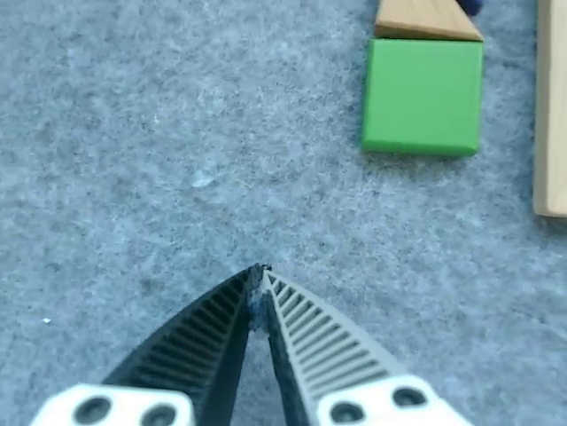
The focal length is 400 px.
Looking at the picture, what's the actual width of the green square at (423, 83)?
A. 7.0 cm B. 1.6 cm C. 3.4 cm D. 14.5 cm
C
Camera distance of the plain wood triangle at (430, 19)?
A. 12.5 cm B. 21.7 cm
A
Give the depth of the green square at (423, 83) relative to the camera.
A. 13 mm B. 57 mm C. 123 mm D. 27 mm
C
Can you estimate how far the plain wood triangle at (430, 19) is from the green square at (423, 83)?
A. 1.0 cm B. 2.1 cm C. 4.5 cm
B
